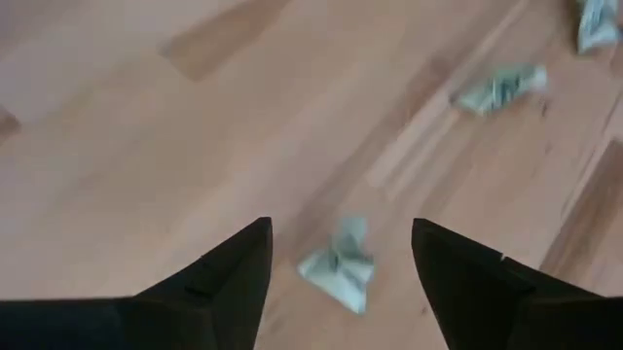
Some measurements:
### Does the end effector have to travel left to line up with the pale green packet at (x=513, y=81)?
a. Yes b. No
b

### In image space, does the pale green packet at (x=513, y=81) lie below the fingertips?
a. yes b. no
b

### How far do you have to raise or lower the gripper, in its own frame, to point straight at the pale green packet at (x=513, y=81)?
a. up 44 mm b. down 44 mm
a

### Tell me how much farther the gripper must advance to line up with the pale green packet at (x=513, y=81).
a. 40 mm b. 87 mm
b

